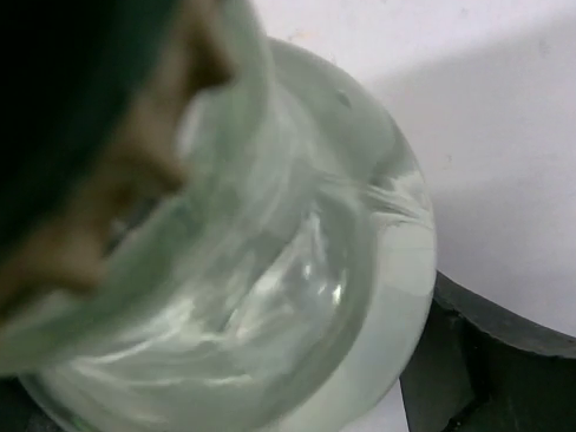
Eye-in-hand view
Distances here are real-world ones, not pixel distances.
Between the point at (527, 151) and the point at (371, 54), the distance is 8.0 cm.
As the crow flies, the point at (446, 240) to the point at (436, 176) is 2.7 cm.
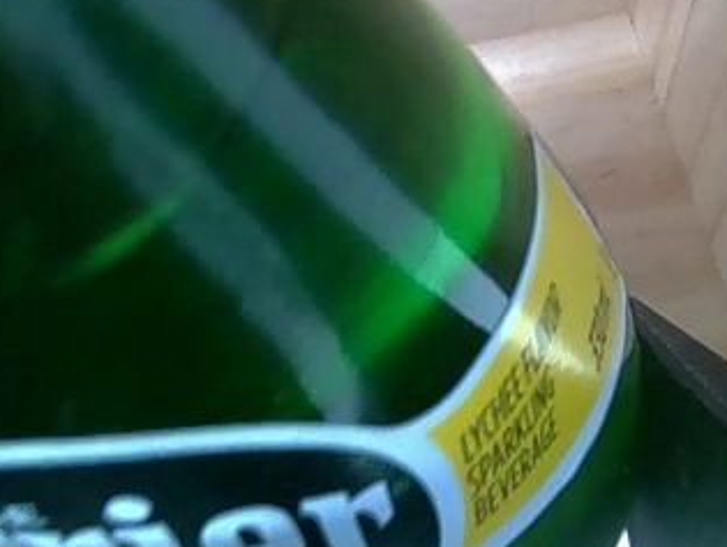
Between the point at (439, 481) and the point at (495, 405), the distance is 0.7 cm.
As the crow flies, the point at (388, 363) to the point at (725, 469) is 3.4 cm.
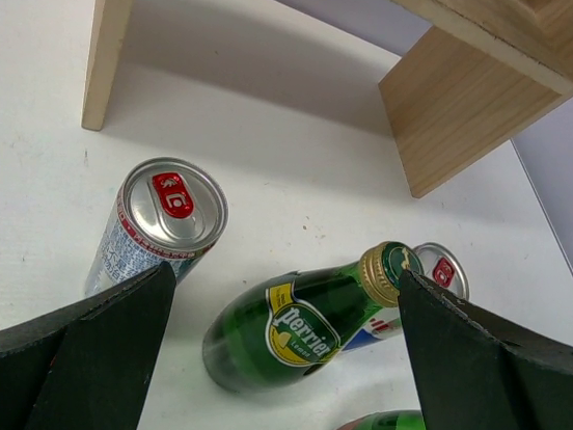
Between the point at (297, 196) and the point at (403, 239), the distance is 14.6 cm.
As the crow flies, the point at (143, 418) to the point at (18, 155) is 20.5 cm.
